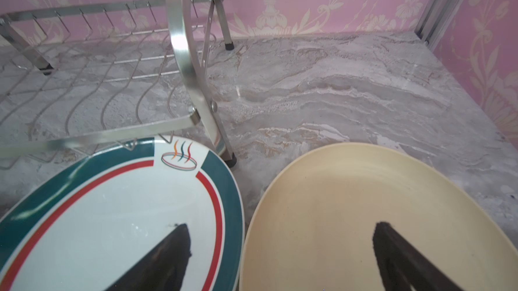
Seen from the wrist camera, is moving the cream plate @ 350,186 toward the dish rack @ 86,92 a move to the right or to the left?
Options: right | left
left
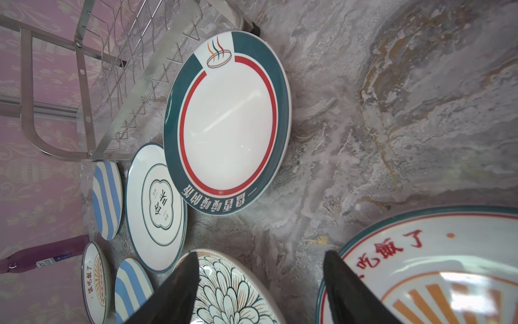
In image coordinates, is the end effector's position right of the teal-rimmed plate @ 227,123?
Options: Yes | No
Yes
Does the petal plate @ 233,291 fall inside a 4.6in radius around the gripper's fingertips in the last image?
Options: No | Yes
No
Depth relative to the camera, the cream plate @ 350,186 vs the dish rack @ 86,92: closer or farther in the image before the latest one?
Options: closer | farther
closer
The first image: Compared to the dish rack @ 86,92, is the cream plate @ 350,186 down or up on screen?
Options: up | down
down
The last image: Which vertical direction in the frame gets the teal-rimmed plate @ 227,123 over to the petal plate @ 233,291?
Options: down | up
down
